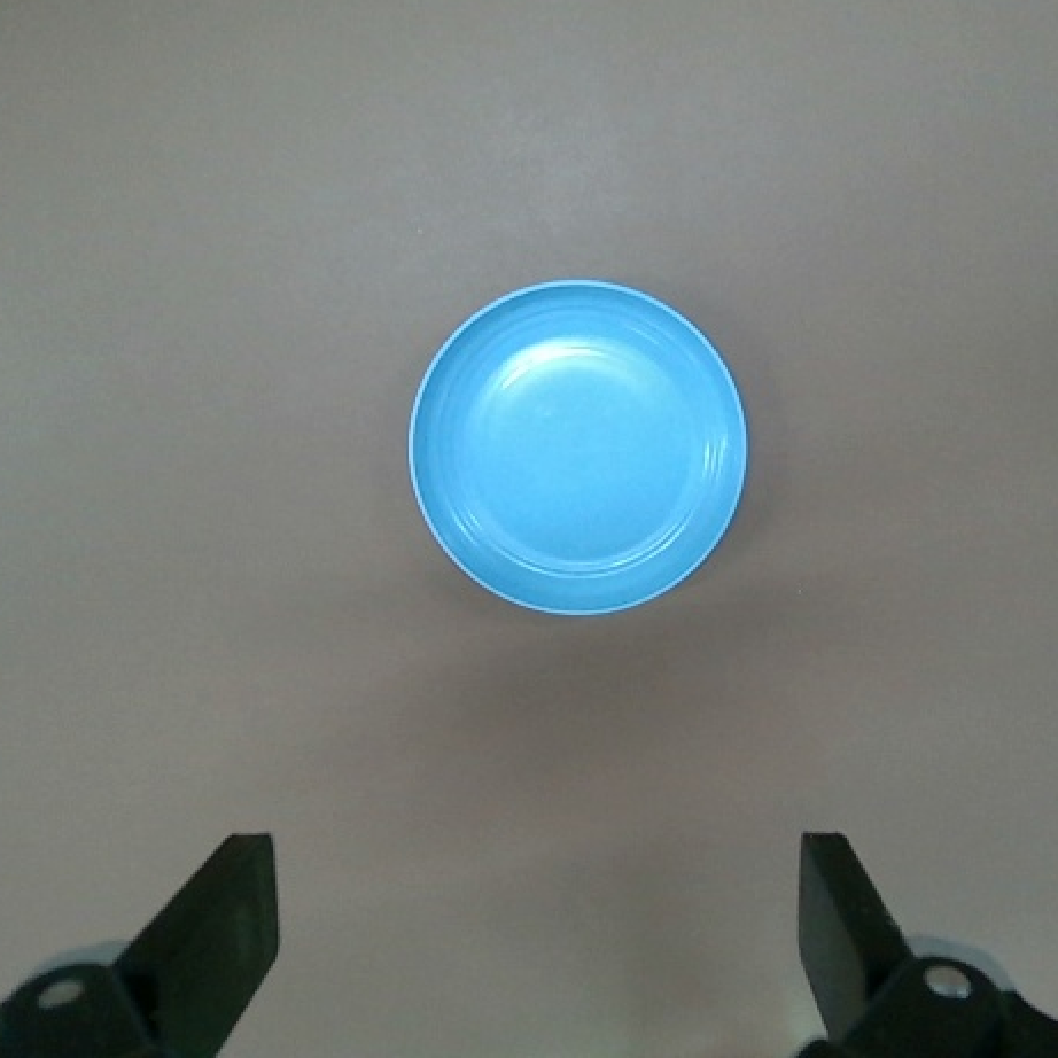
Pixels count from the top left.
**Question:** Measure the width of the blue plate from the image. (Unit: meters)
**Answer:** I'd put it at 0.196 m.

